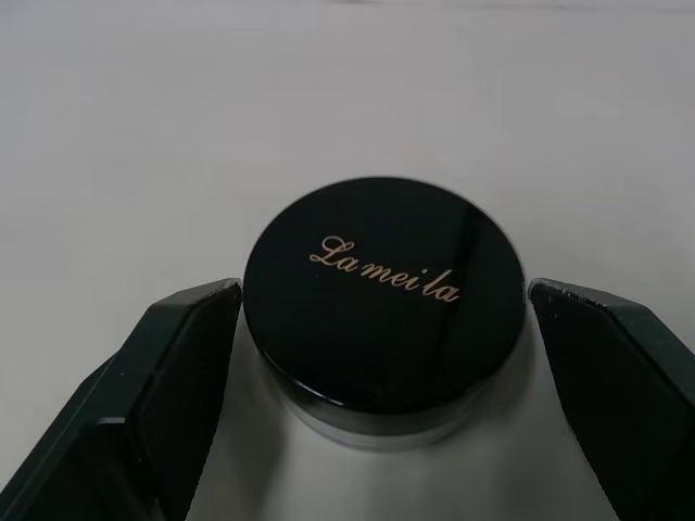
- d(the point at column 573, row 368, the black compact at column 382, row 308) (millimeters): 37
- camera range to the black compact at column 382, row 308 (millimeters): 77
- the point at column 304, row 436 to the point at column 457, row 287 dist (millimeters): 45
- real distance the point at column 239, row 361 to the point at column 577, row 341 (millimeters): 69
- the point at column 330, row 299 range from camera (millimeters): 79
